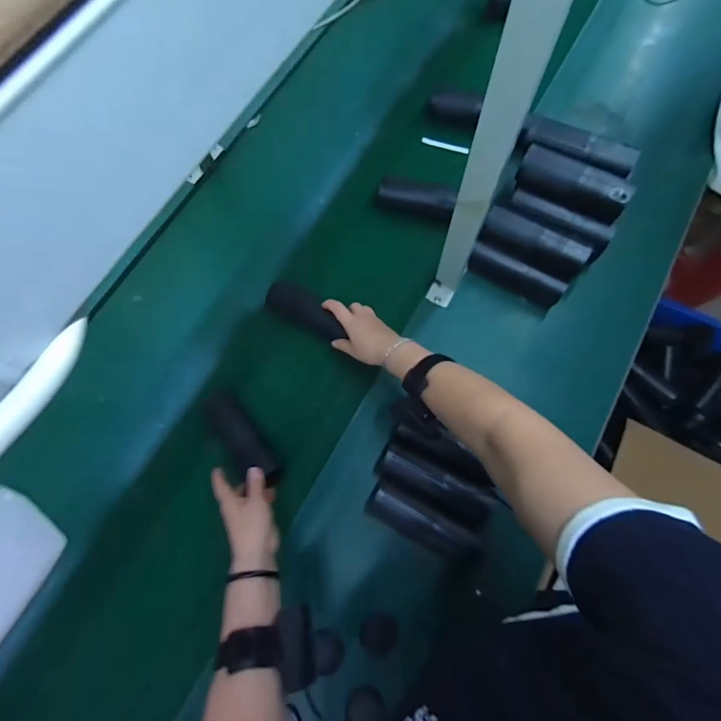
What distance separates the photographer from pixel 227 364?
2.079 ft

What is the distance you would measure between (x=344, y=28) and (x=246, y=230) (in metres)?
0.435

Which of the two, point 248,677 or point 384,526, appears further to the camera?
point 384,526

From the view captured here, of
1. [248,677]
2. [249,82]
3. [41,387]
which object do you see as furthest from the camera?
[248,677]

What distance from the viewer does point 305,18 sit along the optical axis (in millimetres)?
118

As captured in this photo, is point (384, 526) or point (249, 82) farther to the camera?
point (384, 526)

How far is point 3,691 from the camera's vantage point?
1.706ft

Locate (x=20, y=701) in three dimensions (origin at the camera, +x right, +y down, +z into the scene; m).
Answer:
(-0.456, 0.457, 0.535)

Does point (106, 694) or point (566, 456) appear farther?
point (106, 694)

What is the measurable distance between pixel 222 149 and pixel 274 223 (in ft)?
0.562

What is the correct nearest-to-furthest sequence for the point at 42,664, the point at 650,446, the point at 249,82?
the point at 249,82
the point at 42,664
the point at 650,446

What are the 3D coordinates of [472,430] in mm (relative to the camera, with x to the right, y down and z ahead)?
(116, 72, 410)

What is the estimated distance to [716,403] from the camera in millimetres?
1092

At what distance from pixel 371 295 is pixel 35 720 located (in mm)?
768

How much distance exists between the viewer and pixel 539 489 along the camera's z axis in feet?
1.039

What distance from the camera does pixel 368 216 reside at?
66.6 centimetres

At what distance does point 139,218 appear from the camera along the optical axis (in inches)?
3.92

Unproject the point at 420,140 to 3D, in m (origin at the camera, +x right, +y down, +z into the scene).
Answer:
(0.121, -0.445, 0.806)

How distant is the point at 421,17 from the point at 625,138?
0.448 meters

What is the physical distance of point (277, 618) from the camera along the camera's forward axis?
0.427 metres

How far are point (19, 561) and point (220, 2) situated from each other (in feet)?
0.419

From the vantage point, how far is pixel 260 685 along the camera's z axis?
1.289ft

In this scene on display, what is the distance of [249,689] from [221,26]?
0.501 metres
